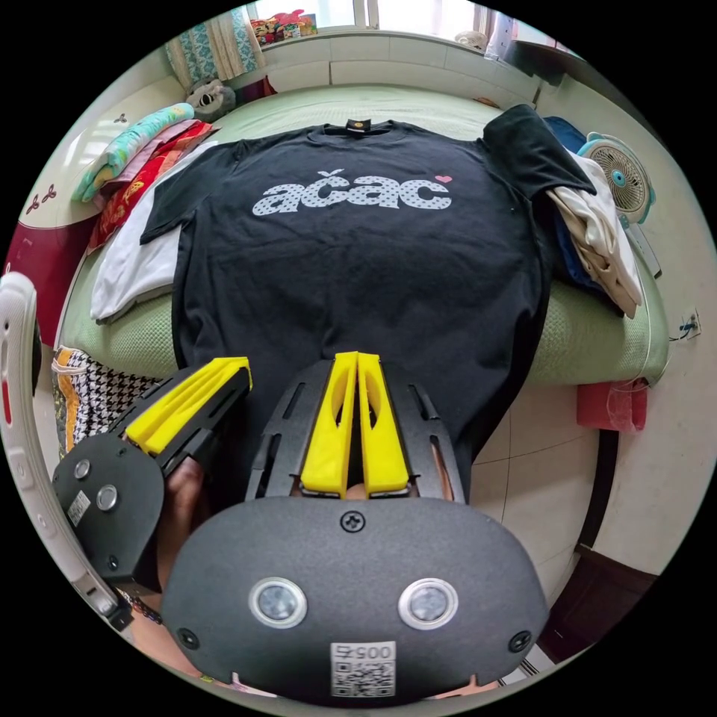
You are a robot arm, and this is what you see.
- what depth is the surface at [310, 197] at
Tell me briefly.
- The camera is 26.9 centimetres from the surface at [310, 197].
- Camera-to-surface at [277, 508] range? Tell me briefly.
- 4.6 centimetres, roughly.
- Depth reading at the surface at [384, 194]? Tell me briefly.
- It's about 26.5 centimetres away.
